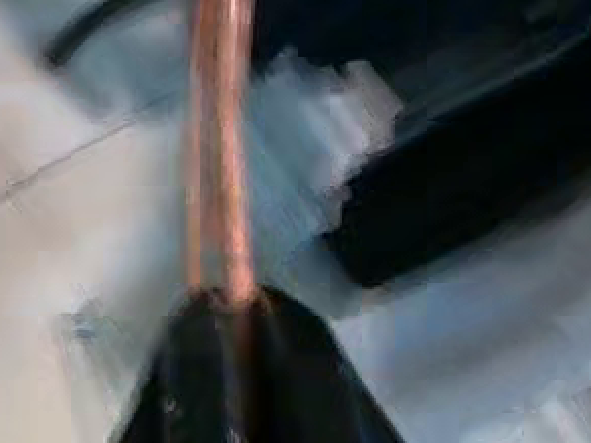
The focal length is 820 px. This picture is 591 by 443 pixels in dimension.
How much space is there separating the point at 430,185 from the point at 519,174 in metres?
0.089

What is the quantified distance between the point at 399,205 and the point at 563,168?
165mm

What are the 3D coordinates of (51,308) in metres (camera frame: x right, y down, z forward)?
(-0.274, 0.099, 0.892)

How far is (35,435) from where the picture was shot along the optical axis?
2.686 ft

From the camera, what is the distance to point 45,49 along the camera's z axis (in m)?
1.040

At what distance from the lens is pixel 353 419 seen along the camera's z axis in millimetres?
76

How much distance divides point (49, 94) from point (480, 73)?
52.4 centimetres

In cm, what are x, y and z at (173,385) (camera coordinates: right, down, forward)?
(-1.2, 1.6, 7.8)

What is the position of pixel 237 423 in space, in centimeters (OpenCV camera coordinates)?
(-0.5, 1.9, 7.5)

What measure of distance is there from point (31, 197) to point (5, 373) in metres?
0.218

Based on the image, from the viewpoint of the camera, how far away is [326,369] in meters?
0.082

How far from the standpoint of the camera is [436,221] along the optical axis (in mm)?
884

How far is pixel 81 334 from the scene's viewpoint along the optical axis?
0.909m

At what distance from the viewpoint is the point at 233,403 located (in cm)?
7.7

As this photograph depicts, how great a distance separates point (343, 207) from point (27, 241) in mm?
362

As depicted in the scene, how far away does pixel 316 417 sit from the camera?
75mm

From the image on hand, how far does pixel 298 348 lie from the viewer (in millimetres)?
84
